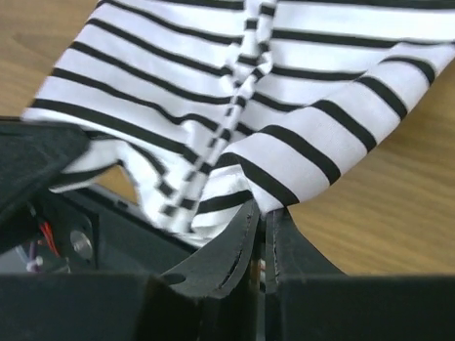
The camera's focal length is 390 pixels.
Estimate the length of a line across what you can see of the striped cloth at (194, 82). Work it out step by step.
Physical span ≈ 17.8 cm
Opposite edges: (44, 82), (433, 82)
Span in pixels = 433 − 44 = 389 px
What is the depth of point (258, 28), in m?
0.198
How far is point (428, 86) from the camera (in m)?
0.163
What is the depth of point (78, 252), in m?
0.375
